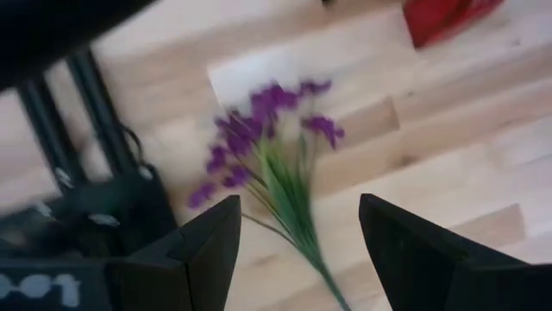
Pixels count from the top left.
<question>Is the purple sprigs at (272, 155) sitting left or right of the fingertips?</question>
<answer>left</answer>
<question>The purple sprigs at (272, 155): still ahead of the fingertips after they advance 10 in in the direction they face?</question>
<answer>No</answer>
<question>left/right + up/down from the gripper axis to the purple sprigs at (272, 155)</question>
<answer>Left 0.7 in and down 1.8 in</answer>
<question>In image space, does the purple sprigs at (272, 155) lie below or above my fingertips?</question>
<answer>Above</answer>
